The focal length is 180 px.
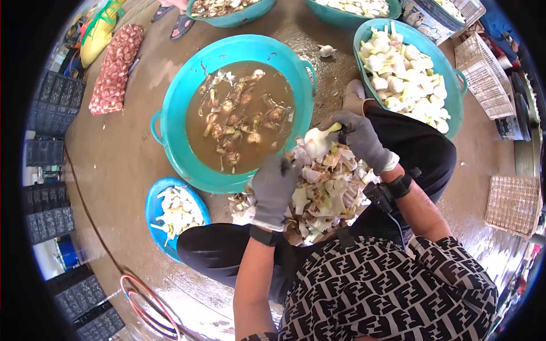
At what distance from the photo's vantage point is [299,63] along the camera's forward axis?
46.1cm

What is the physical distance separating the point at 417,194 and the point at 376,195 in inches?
3.19

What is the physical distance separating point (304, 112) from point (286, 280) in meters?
0.445

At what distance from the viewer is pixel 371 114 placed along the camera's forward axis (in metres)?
0.460

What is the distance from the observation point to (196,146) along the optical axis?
600 mm

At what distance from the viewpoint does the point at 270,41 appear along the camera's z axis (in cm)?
47.7

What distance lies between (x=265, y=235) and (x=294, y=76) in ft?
1.566

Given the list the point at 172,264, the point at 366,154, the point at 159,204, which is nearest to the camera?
the point at 366,154

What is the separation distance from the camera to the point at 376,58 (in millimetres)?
407

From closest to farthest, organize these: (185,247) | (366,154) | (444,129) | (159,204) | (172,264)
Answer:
(366,154) < (185,247) < (444,129) < (159,204) < (172,264)

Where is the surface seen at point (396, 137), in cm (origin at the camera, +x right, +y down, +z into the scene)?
(25.7, -8.3, 35.6)

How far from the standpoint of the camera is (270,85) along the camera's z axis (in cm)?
57.2

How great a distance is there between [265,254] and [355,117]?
27.9 cm

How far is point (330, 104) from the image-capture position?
2.099 ft

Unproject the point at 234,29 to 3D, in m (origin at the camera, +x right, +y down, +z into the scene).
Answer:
(-0.305, -0.798, 0.699)

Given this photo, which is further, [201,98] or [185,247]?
[201,98]

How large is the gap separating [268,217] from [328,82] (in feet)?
1.945

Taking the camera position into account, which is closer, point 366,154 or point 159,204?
point 366,154

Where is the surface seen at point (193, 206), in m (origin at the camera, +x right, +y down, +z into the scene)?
(-0.402, 0.146, 0.647)

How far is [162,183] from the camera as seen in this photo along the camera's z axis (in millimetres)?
585

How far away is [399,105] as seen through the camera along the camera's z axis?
441mm

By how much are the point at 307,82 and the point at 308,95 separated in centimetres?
4.2

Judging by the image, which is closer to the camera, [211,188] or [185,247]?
[185,247]
